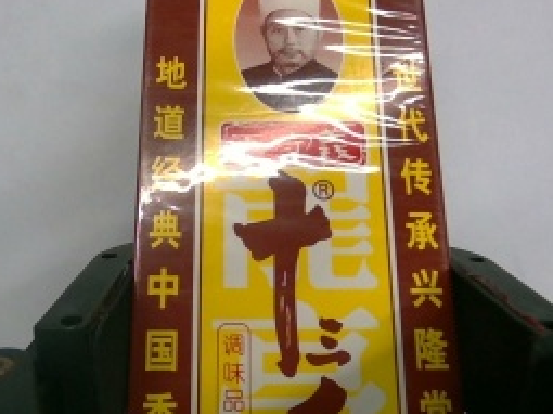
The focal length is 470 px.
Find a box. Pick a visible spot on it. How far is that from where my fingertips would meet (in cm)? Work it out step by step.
Where the fingertips would meet: pixel (283, 276), depth ≈ 11.2 cm
Box: pixel (296, 412), depth ≈ 7.4 cm
Forward = object depth - fingertip depth = 7.4 - 11.2 = -3.8 cm
Right of the fingertips ≈ -0.2 cm
Down from the fingertips ≈ 1.9 cm
Distance = √(forward² + right² + down²) = √((-3.8)² + (-0.2)² + 1.9²) = 4.3 cm
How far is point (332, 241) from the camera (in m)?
0.08
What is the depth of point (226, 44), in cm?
8.5
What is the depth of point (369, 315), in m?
0.08
